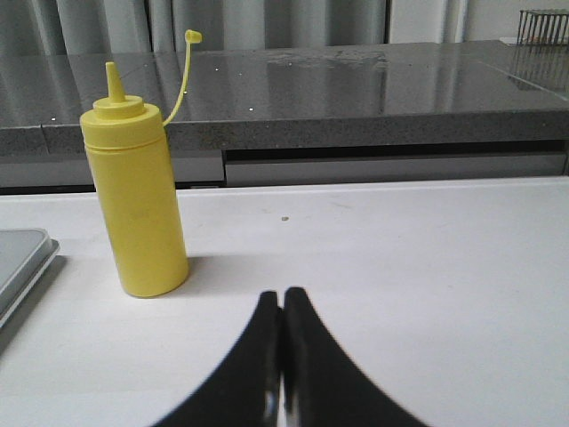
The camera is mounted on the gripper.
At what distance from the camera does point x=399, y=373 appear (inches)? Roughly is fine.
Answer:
Approximately 12 in.
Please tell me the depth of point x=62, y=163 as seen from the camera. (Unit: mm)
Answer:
Point x=62, y=163 sits about 596 mm away.
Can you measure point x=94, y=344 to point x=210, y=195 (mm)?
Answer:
Approximately 270 mm.
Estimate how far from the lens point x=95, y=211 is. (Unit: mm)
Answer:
Depth: 561 mm.
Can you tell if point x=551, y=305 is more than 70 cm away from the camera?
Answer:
No
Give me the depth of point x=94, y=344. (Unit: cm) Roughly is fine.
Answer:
About 35 cm from the camera.
